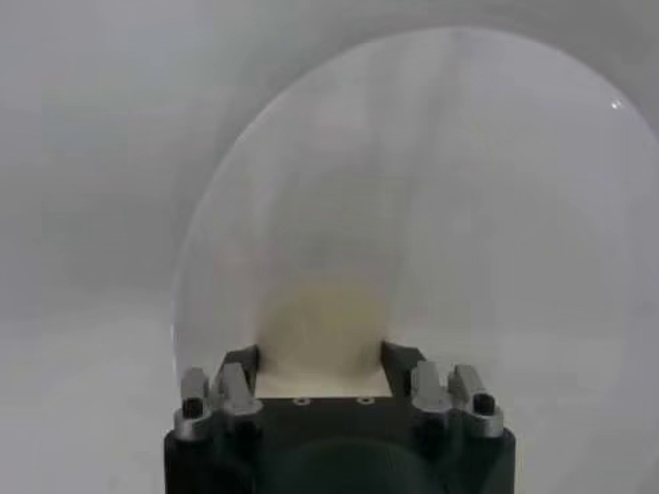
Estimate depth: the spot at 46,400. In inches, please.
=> 8.8 inches
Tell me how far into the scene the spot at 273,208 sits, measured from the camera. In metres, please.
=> 0.233 metres
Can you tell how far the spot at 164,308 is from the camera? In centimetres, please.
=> 23.3 centimetres
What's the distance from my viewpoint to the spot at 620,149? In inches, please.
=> 10.6 inches
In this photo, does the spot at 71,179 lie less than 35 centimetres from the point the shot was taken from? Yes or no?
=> yes
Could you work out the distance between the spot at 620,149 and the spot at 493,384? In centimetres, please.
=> 15.8 centimetres
